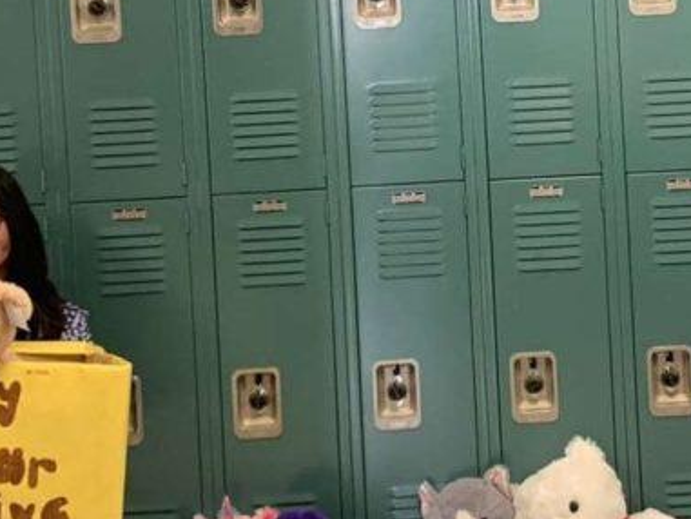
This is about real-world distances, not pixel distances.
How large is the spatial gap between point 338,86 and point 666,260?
1029 mm

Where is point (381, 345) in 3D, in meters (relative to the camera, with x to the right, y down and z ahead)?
(0.10, 0.24, 4.07)

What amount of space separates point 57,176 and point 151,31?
18.8 inches

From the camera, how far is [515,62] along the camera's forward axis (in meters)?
4.02

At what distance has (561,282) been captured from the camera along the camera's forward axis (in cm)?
401

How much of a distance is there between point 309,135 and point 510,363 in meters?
0.84

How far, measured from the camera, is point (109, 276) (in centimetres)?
414

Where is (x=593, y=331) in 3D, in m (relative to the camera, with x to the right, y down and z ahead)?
(0.69, 0.20, 4.00)

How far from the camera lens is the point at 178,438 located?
413 centimetres

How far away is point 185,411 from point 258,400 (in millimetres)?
202

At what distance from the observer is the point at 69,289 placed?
163 inches

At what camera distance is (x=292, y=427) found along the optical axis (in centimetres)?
411

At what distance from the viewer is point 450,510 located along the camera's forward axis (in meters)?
3.89

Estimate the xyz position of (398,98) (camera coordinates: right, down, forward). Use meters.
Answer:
(0.15, -0.44, 4.06)

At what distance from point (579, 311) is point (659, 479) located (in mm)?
524

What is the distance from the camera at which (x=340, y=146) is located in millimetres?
4072

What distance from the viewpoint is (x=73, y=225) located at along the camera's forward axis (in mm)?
4157

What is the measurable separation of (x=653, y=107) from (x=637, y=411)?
84 cm
